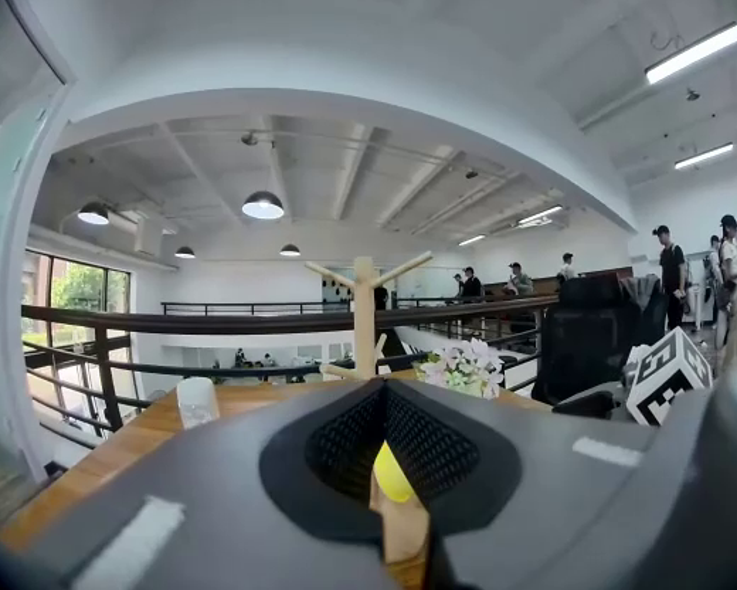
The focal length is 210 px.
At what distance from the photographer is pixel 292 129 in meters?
2.632

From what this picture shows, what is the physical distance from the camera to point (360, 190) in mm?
4804

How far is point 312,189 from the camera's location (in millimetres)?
4579

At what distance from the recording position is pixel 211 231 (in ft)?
17.846

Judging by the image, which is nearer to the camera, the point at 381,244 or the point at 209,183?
the point at 209,183

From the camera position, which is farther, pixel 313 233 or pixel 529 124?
pixel 313 233

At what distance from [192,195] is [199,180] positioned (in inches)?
25.96

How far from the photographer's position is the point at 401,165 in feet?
12.270

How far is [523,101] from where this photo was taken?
1331mm

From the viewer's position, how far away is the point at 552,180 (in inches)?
58.55

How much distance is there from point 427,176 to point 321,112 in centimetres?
333.0

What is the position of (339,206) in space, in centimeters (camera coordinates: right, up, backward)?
(-77.7, 229.9, -524.5)

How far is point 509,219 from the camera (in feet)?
16.103

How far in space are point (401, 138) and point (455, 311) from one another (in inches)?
127.43

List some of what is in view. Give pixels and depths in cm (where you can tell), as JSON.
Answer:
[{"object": "yellow cup", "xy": [390, 472]}, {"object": "tree", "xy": [363, 305], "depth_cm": 21.6}]

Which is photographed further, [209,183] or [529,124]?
[209,183]

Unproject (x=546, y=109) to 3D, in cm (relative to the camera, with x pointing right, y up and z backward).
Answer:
(206.3, 213.3, -145.5)

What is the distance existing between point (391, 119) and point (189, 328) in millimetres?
1520
